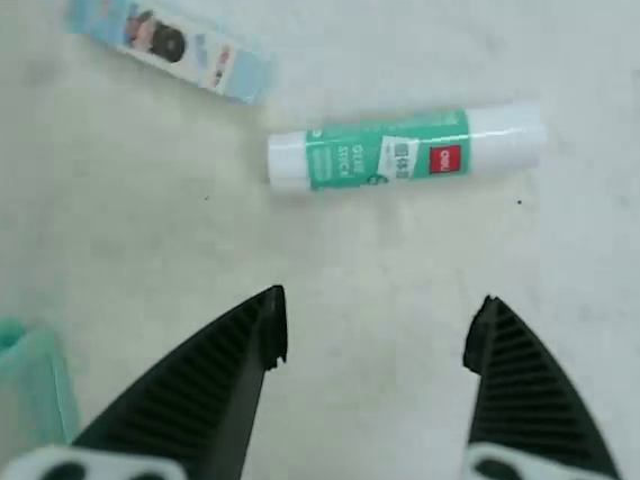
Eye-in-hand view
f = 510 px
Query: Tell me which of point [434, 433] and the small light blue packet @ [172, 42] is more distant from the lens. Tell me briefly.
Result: It's point [434, 433].
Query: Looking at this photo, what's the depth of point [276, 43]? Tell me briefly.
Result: The depth is 17 cm.
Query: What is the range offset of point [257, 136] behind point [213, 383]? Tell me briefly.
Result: Just about 7 cm.
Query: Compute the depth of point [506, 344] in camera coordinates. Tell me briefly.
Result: I'd estimate 11 cm.
